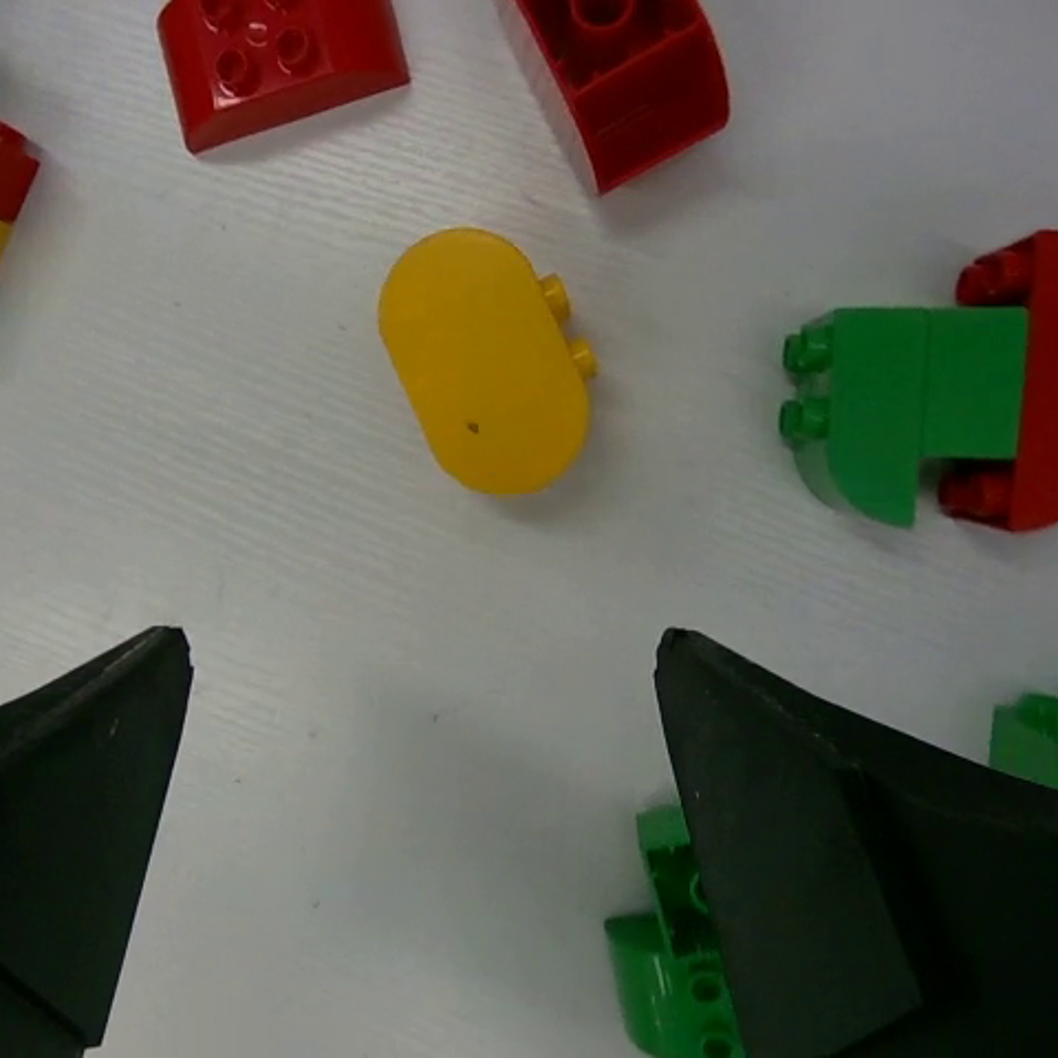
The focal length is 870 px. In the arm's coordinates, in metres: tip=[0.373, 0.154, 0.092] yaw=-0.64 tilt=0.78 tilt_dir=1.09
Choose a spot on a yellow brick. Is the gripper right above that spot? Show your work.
Yellow brick: at (488, 358)
Spot straight below the gripper: (475, 575)
Error right in the image ≈ 0.007 m
Error up in the image ≈ 0.055 m
Image right, in the arm's axes = (cos(yaw), sin(yaw)) = (cos(-0.64), sin(-0.64)) = (0.802, -0.597)
Image up, in the arm's axes = (-sin(yaw), cos(yaw)) = (0.597, 0.802)
Move = error right × image right + error up × image up = 0.007 × (0.802, -0.597) + 0.055 × (0.597, 0.802) = (0.038, 0.040) m
New position = tip + move = (0.373, 0.154) + (0.038, 0.040) = (0.411, 0.194) m
Length of the move = √(0.038² + 0.040²) = 0.055 m
Lined up (within 0.02 m)? 0.055 ≥ 0.02, so no
